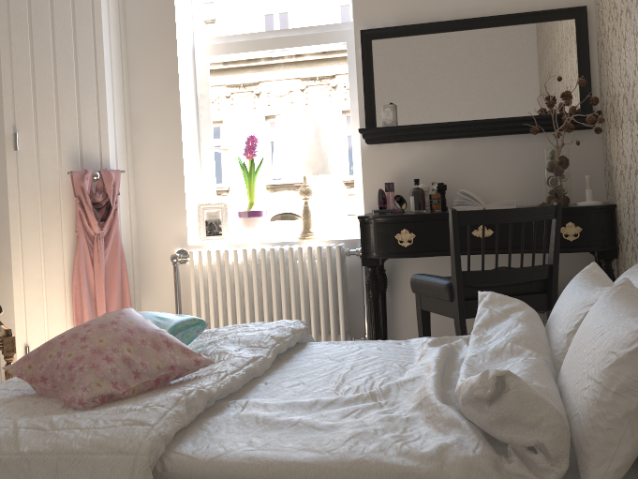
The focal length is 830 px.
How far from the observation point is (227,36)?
452 cm

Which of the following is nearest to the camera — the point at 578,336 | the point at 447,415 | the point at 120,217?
the point at 447,415

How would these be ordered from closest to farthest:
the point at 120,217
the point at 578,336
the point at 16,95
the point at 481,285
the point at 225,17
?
the point at 578,336, the point at 481,285, the point at 16,95, the point at 120,217, the point at 225,17

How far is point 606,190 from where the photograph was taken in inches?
153

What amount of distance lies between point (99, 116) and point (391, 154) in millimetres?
1478

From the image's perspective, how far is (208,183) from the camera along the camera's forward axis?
458 centimetres

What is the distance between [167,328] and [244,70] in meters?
2.56

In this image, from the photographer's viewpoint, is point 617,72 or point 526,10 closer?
point 617,72

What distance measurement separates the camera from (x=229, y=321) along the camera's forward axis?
418 cm

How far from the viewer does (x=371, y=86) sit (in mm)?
4098

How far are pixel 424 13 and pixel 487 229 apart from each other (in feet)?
3.72

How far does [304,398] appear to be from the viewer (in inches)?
75.6

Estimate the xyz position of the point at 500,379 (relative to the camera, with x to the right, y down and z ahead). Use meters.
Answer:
(0.31, 0.24, 1.45)

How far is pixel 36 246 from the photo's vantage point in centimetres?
394

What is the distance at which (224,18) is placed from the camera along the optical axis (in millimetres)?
4535

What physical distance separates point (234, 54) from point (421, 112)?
3.72 ft

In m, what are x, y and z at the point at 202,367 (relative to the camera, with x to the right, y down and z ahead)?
(-0.28, 0.31, 2.02)

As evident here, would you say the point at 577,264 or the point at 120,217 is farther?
the point at 120,217

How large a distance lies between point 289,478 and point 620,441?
0.56m

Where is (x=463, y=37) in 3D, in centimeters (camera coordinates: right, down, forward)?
(70, -98, 400)

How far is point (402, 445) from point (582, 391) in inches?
12.9

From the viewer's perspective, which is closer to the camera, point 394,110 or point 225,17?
point 394,110

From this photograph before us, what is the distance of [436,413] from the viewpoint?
1628 mm
